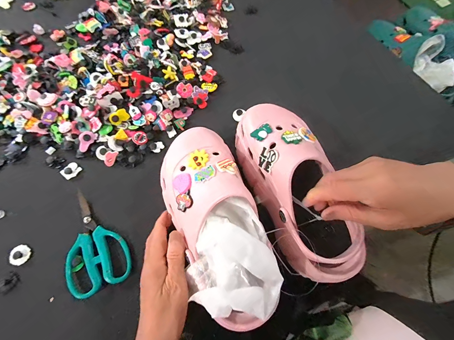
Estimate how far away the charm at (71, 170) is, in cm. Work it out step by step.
Endpoints: (62, 176), (77, 164)
True span ≈ 3.2 cm
Span in the image = √((77 − 62)² + (176 − 164)²) = 19 px
Focal length ≈ 230 px
Depth = focal length × true span / span in the image = 230 × 3.2 / 19 = 38.7 cm
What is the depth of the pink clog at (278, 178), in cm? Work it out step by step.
Endpoints: (255, 105), (342, 281)
True span ≈ 25.6 cm
Span in the image = √((342 − 255)² + (281 − 105)²) = 196 px
Depth = focal length × true span / span in the image = 230 × 25.6 / 196 = 30.0 cm
